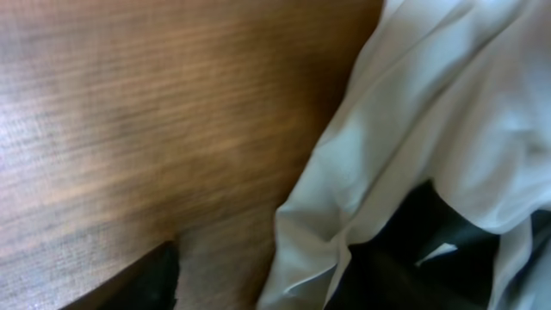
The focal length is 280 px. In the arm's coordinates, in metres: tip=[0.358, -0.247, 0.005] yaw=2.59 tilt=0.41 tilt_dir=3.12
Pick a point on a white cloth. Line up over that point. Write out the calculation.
White cloth: pixel (442, 117)
Going straight down, the gripper lands at: (258, 229)
Offset right in the image ≈ 0.065 m
Offset up in the image ≈ 0.046 m
Image right, in the arm's axes = (cos(yaw), sin(yaw)) = (cos(2.59), sin(2.59)) = (-0.852, 0.524)
Image up, in the arm's axes = (-sin(yaw), cos(yaw)) = (-0.524, -0.852)
Move = offset right × image right + offset up × image up = 0.065 × (-0.852, 0.524) + 0.046 × (-0.524, -0.852) = (-0.079, -0.005) m
Target = tip + move = (0.358, -0.247) + (-0.079, -0.005) = (0.279, -0.252) m
Distance to move = √((-0.079)² + (-0.005)²) = 0.079 m
Lined up before moving (within 0.02 m)? 0.079 ≥ 0.02, so no
